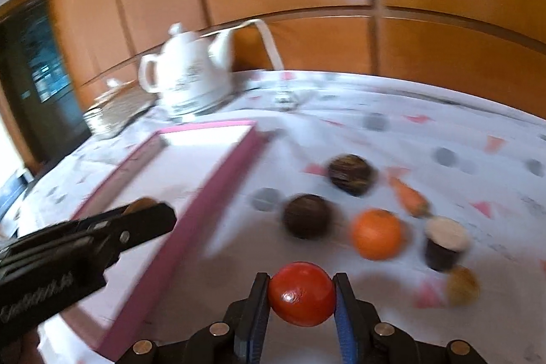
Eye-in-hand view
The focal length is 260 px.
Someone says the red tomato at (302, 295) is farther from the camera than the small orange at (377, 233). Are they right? No
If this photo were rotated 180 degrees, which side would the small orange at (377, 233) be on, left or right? Left
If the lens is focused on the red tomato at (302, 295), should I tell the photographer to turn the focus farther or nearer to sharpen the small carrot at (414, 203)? Farther
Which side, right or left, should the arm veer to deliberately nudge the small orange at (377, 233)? Right
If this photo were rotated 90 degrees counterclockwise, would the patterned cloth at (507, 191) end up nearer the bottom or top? Top
